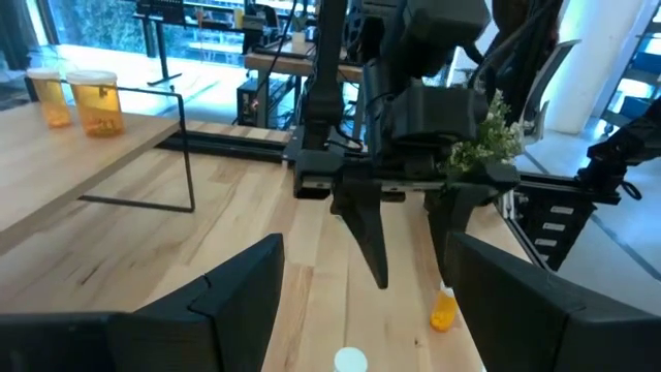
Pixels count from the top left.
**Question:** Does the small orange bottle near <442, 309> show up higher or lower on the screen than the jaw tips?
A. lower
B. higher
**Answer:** A. lower

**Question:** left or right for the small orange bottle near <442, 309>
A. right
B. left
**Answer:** A. right

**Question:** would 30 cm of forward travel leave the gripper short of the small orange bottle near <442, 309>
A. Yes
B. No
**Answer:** B. No

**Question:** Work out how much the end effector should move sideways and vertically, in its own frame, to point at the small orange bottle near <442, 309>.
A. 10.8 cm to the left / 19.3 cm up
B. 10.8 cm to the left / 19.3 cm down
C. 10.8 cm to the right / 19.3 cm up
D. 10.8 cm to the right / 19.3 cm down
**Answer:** D. 10.8 cm to the right / 19.3 cm down

